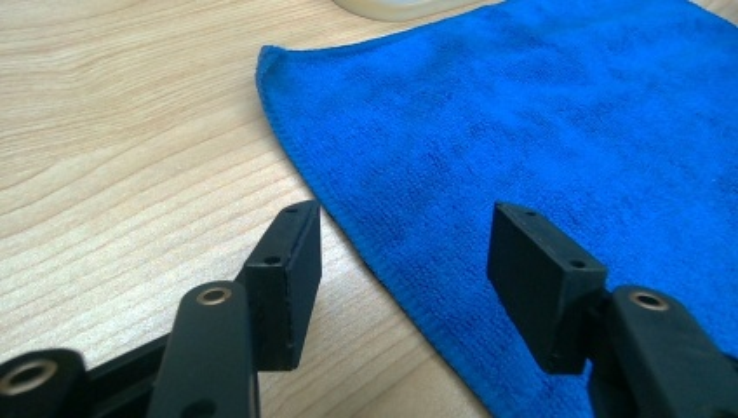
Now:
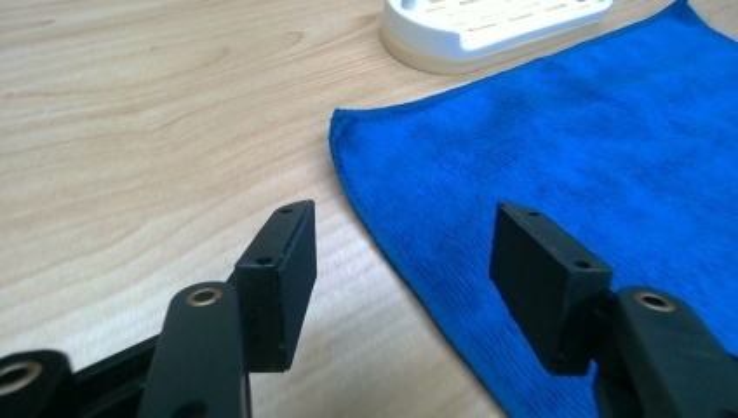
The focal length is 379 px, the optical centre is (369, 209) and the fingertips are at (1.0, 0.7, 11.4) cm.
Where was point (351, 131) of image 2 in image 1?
[281, 71]
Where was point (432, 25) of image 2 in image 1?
out of view
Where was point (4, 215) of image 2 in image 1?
out of view
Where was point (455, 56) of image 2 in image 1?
[399, 1]
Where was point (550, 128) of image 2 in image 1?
[489, 71]
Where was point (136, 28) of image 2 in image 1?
out of view
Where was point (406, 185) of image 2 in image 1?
[338, 125]
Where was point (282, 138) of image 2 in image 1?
[212, 80]
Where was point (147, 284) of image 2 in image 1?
[53, 223]
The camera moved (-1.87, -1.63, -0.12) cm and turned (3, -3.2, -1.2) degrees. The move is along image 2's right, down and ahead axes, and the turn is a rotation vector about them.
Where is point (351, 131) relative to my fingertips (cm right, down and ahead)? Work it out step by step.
Match in image 1: (281, 71)
Lens distortion: small
Corrected for the turn = (281, 71) rotated by (-3, 3.2, 1.2) degrees = (307, 93)
Shift in x = 307 - 351 = -44 px
Pixels from centre = 307 - 369 = -62 px
Depth = (focal length × move right - pixels from centre × move ahead) / shift = (379 × (-1.87) - (-62) × (-0.12)) / (-44) = (-708.73 - 7.44) / (-44) = -716.17 / (-44) = 16.3 cm
Right of the camera = (x - centre x) × depth / focal length = (351 - 369) × 16.3 / 379 = -0.8 cm
Down from the camera = (y - centre y) × depth / focal length = (131 - 209) × 16.3 / 379 = -3.4 cm
From the fingertips = (right, down, depth) - fingertips = (-0.8, -3.4, 16.3) - (1.0, 0.7, 11.4) = (-1.8, -4.1, 4.9) cm
Would closing now pinch that exact spot? no
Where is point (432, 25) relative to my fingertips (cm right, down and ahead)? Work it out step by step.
Match in image 1: out of view, so can't triangulate
Depth by eye ≈ 18.9 cm
Right of the camera = (x - centre x) × depth / focal length = (432 - 369) × 18.9 / 379 = 3.1 cm
Down from the camera = (y - centre y) × depth / focal length = (25 - 209) × 18.9 / 379 = -9.2 cm
From the fingertips = (right, down, depth) - fingertips = (3.1, -9.2, 18.9) - (1.0, 0.7, 11.4) = (2.1, -9.9, 7.5) cm
Would closing now pinch that exact spot? no
